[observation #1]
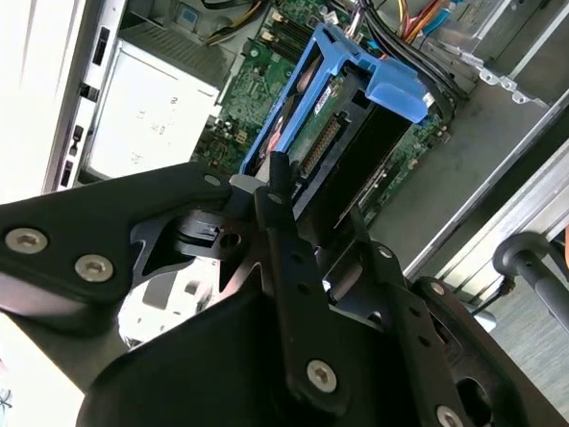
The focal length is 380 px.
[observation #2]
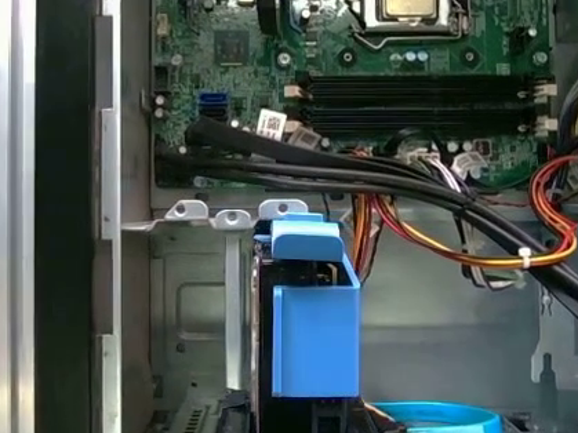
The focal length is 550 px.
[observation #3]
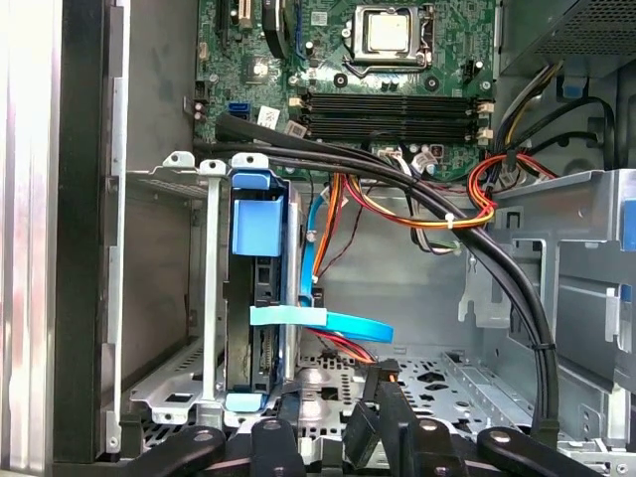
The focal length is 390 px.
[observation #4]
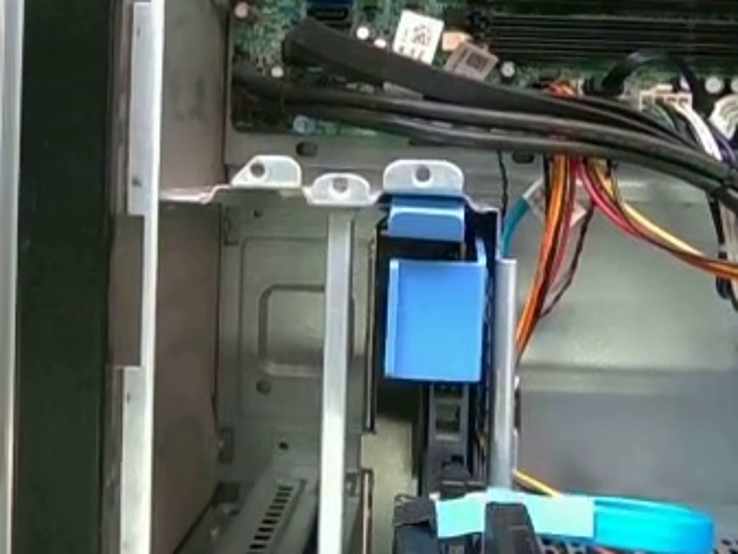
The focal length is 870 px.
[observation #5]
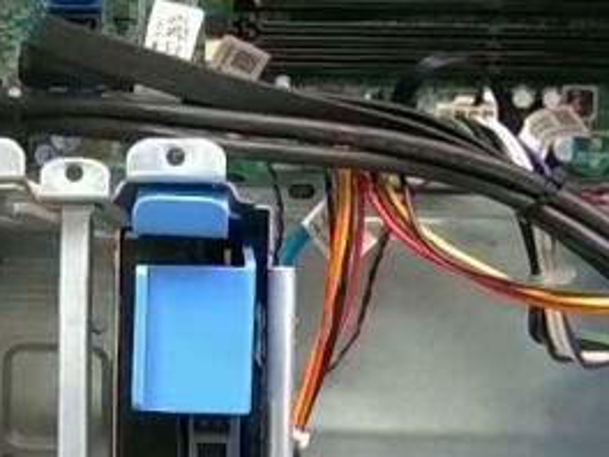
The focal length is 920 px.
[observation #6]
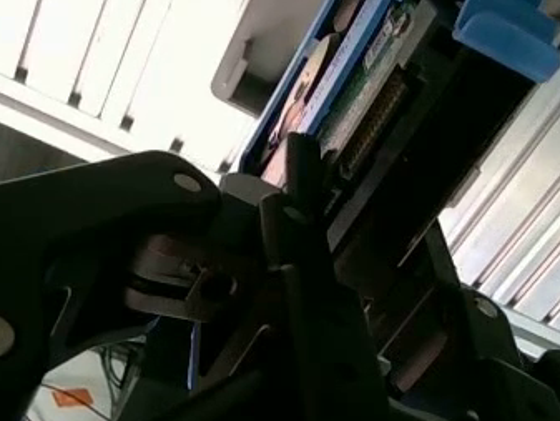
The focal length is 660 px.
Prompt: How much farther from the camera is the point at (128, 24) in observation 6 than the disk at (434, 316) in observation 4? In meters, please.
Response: 0.276 meters

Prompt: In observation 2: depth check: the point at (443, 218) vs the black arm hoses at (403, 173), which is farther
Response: the point at (443, 218)

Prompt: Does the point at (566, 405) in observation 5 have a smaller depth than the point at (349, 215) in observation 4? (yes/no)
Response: no

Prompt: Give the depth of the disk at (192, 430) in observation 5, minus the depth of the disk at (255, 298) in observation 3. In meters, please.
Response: -0.027 meters

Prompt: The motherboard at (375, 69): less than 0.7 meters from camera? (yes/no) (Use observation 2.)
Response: yes

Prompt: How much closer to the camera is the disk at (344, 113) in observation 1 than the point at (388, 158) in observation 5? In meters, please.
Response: 0.116 meters

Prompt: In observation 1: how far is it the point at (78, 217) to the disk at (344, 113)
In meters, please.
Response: 0.086 meters

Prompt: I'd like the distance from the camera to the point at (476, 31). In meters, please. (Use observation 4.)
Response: 0.309 meters

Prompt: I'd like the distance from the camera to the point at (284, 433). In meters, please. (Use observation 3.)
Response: 0.104 meters

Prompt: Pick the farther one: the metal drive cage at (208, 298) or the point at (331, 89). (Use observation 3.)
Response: the point at (331, 89)

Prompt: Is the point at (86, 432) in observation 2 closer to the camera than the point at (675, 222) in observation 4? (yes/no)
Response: yes

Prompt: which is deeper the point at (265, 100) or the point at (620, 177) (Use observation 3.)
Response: the point at (265, 100)

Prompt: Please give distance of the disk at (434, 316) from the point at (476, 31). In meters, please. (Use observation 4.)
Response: 0.156 meters

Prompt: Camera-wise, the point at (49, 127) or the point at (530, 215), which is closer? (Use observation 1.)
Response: the point at (49, 127)

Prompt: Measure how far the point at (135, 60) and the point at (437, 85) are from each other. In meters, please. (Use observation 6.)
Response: 0.390 meters

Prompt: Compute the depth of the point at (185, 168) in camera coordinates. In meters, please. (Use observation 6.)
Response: 0.116 meters

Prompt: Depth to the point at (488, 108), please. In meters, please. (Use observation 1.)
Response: 0.397 meters

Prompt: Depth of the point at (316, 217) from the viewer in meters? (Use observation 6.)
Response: 0.122 meters

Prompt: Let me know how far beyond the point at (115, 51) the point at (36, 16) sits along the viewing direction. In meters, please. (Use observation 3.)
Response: 0.171 meters

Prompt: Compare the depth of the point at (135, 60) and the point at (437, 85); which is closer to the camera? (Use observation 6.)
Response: the point at (437, 85)

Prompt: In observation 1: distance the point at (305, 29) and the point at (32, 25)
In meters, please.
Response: 0.295 meters

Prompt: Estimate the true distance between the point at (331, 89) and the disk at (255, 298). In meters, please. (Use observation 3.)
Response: 0.208 meters

